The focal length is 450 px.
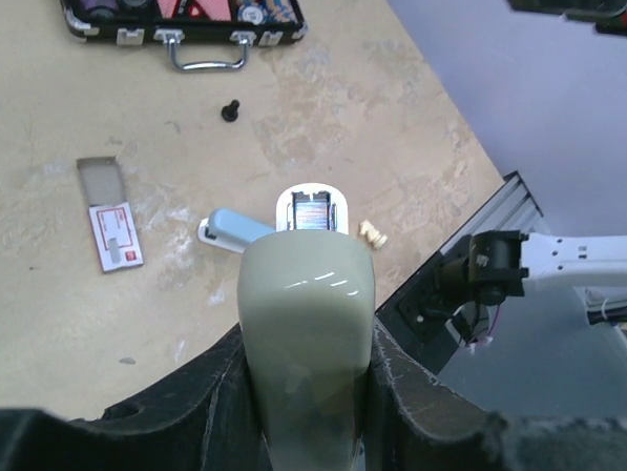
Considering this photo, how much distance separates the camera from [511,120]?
0.772m

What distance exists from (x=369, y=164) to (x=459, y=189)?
18.2 centimetres

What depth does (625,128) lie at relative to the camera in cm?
65.3

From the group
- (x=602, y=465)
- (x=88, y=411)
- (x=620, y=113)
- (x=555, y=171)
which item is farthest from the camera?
(x=555, y=171)

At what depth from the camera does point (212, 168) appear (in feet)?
1.818

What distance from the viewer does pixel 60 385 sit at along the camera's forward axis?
1.392ft

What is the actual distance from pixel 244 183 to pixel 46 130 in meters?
0.213

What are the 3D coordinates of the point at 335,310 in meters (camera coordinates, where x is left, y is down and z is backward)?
(-0.004, 0.015, -0.087)

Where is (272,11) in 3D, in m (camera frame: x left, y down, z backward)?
(0.055, -0.303, -0.618)

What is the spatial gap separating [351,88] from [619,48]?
38.2cm

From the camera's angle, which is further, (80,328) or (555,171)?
(555,171)

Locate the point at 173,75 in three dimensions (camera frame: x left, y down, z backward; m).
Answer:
(0.170, -0.196, -0.565)

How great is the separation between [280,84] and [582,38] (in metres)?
0.443

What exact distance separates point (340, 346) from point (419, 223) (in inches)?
24.22

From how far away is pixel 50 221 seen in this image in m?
0.459

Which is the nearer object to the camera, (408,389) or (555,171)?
(408,389)

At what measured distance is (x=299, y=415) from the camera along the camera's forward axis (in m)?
0.105

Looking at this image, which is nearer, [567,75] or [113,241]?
[113,241]

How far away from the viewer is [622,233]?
73.4 centimetres

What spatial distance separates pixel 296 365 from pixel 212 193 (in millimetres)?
468

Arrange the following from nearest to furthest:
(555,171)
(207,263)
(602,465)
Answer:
(602,465) < (207,263) < (555,171)

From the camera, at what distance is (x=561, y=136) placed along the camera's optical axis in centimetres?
72.6

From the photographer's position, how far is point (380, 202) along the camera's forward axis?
0.661 meters
